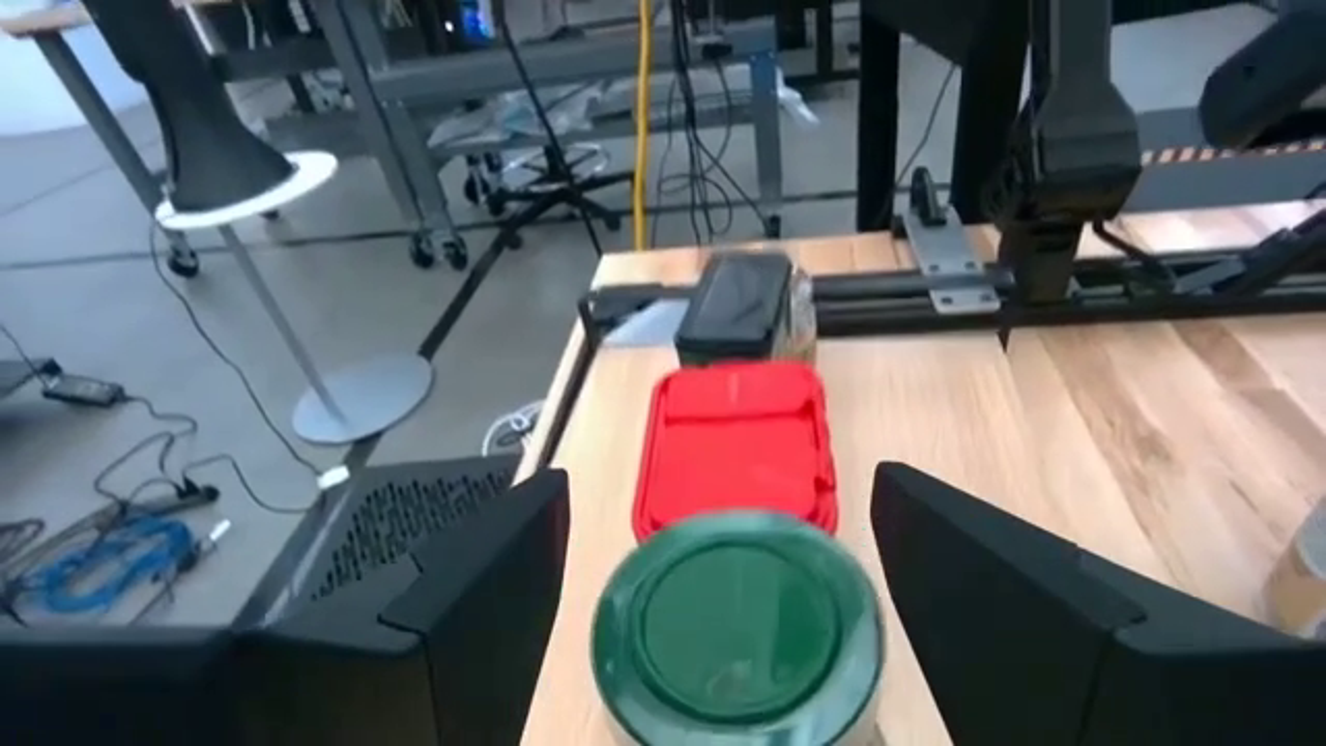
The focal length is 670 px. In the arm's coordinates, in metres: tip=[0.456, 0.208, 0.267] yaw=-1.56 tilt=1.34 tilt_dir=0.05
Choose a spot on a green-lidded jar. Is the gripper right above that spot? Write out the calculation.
Green-lidded jar: at (738, 635)
Going straight down, the gripper lands at: (735, 527)
Offset right in the image ≈ -0.001 m
Offset up in the image ≈ -0.017 m
Image right, in the arm's axes = (cos(yaw), sin(yaw)) = (cos(-1.56), sin(-1.56)) = (0.011, -1.000)
Image up, in the arm's axes = (-sin(yaw), cos(yaw)) = (1.000, 0.011)
Move = offset right * image right + offset up * image up = -0.001 * (0.011, -1.000) + (-0.017) * (1.000, 0.011) = (-0.017, 0.001) m
New position = tip + move = (0.456, 0.208) + (-0.017, 0.001) = (0.439, 0.209) m
Length of the move = sqrt((-0.017)^2 + 0.001^2) = 0.017 m
Lined up (within 0.02 m)? 0.017 < 0.02, so yes
